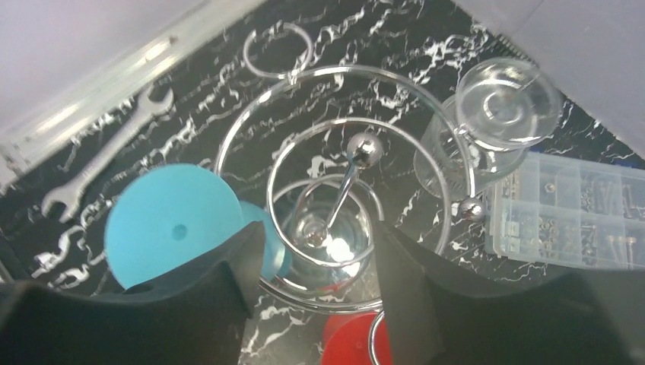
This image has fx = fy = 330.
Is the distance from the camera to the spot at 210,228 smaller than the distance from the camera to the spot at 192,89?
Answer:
Yes
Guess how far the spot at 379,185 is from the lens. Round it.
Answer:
17 in
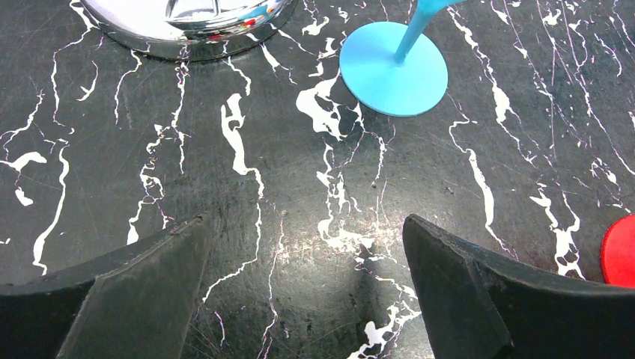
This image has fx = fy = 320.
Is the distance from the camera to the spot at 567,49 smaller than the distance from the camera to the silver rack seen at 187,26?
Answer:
No
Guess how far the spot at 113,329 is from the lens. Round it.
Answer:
3 in
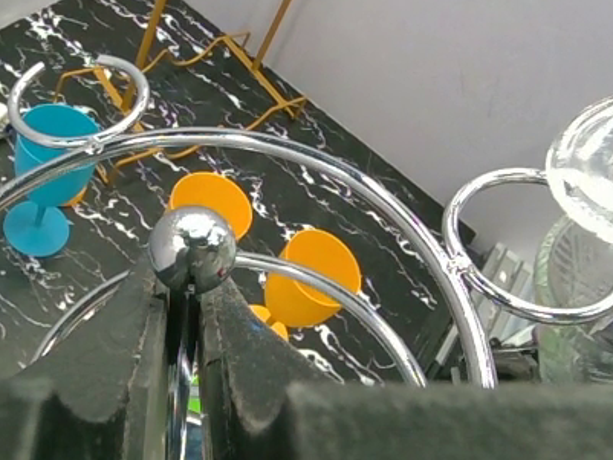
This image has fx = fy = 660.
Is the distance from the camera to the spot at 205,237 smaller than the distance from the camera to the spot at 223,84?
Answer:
Yes
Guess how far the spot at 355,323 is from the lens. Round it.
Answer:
34 in
